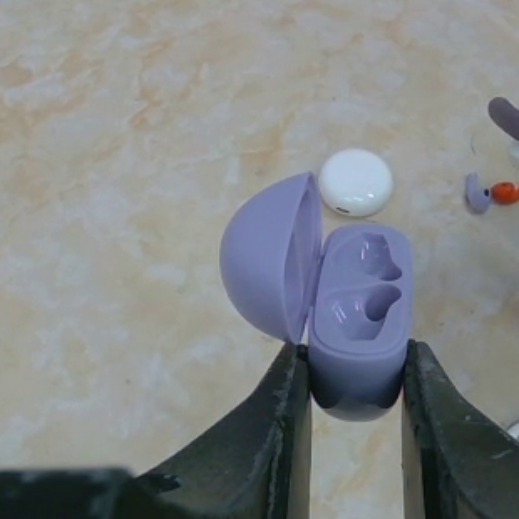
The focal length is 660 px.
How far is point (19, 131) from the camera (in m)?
0.45
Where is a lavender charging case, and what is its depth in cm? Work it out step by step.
Location: (345, 287)
Endpoints: (253, 195), (403, 367)
Size in the image = √((403 − 253)² + (367 − 195)²) = 228 px
Real size ≈ 4.6 cm
Depth = focal length × real size / size in the image = 660 × 4.6 / 228 = 13.3 cm
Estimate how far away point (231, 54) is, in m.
0.50
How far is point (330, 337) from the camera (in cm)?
12.6
